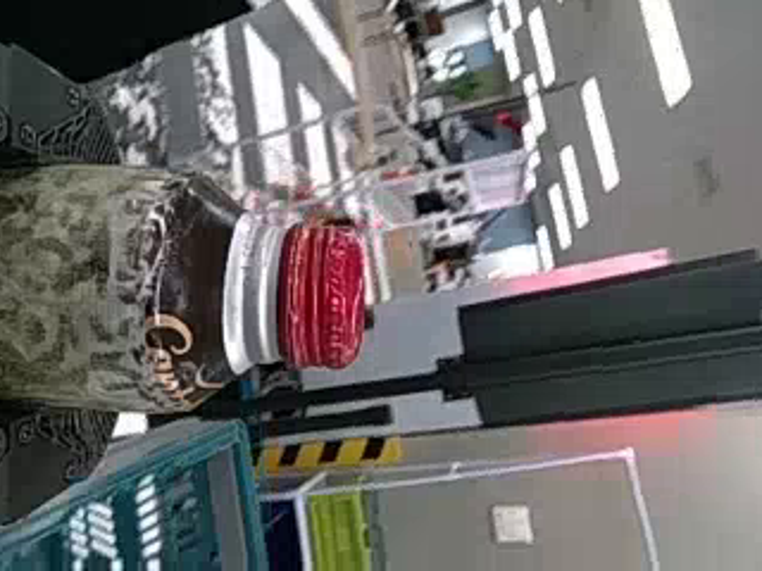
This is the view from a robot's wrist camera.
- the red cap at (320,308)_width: 2.3 cm
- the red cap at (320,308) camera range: 13.0 cm
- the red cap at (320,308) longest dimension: 3.6 cm
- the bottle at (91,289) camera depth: 12.1 cm
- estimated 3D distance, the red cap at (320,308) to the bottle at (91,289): 5.5 cm
